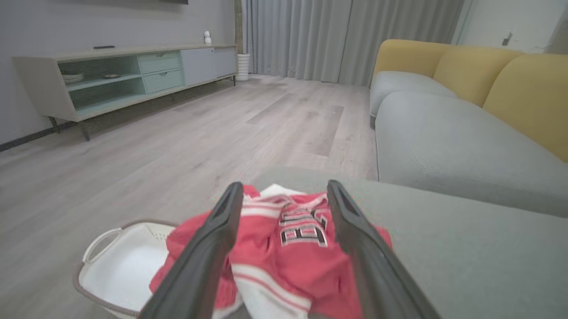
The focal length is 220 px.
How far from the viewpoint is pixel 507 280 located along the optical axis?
26.8 centimetres

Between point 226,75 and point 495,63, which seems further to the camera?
point 226,75

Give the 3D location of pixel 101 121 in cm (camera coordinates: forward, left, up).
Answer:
(166.3, 143.8, 37.6)

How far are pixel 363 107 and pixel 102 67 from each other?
7.710 feet

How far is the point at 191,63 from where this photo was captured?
81.14 inches

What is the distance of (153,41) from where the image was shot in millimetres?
2046

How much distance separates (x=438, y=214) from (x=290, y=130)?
1.386 meters

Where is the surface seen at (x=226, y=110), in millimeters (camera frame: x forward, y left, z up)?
(2020, 530, 548)

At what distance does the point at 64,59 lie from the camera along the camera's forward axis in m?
1.130

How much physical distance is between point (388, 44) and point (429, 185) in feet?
8.269

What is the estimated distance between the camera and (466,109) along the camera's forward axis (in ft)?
3.644

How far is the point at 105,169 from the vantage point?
1116 millimetres

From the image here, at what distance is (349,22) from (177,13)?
2.338 meters

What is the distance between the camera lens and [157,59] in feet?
5.664

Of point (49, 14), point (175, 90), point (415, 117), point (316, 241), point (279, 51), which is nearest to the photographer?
point (316, 241)

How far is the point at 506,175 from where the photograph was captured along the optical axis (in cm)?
57.8

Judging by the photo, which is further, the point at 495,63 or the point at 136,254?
the point at 495,63

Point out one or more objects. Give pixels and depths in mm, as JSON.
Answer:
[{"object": "white basket", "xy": [116, 261], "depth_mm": 592}]
